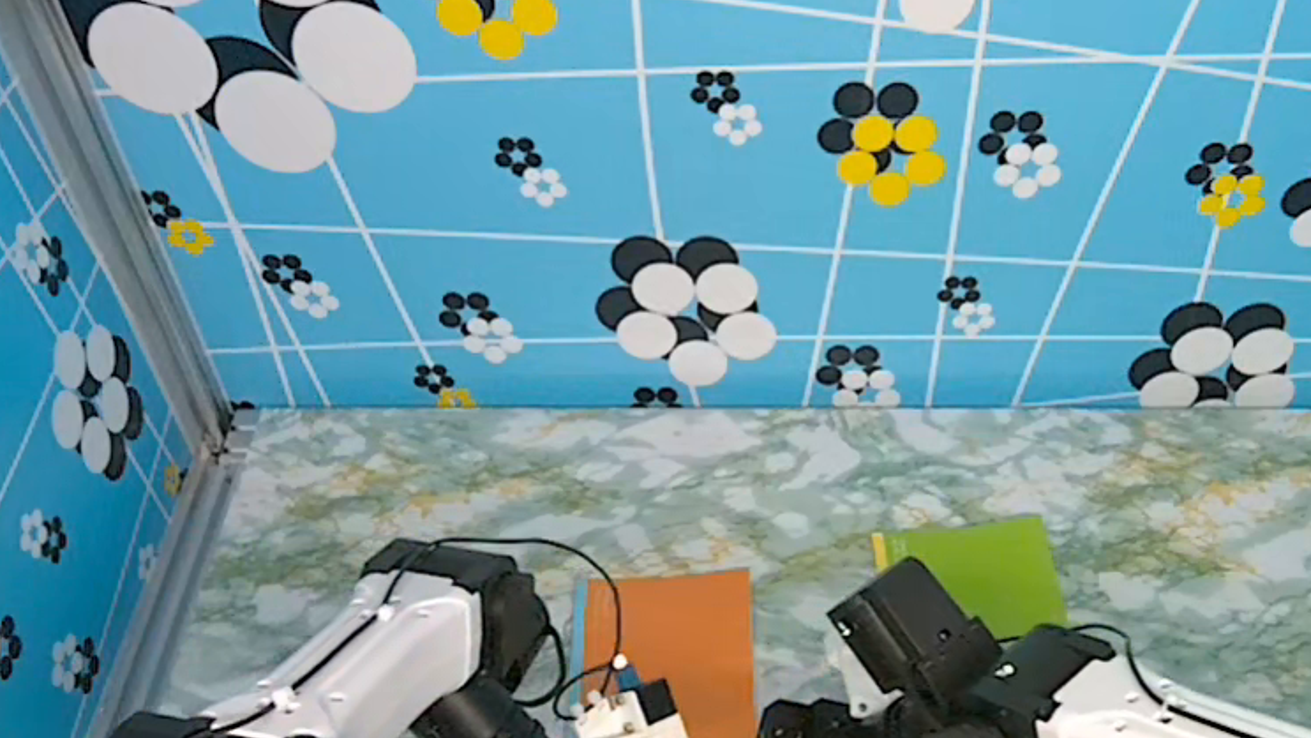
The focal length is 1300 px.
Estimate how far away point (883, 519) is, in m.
1.159
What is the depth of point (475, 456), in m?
1.208
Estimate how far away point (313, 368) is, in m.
1.237
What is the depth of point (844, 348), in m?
1.219
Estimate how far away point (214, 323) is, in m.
1.183
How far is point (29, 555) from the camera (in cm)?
98.8
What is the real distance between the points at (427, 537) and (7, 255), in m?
0.385
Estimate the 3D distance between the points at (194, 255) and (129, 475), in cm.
20.3
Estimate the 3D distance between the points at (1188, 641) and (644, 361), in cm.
55.1
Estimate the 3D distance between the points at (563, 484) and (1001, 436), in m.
0.410
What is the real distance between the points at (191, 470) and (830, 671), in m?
0.661
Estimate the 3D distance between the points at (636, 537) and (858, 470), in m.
0.216
